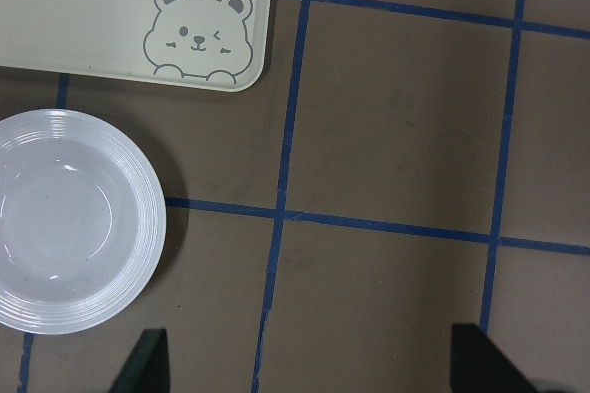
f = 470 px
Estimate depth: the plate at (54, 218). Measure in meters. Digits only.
0.487
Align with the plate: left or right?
left
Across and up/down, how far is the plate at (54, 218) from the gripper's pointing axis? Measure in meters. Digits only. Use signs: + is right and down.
[-0.241, 0.030]
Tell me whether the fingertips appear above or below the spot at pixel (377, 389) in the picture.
above
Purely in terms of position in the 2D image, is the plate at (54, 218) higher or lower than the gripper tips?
higher
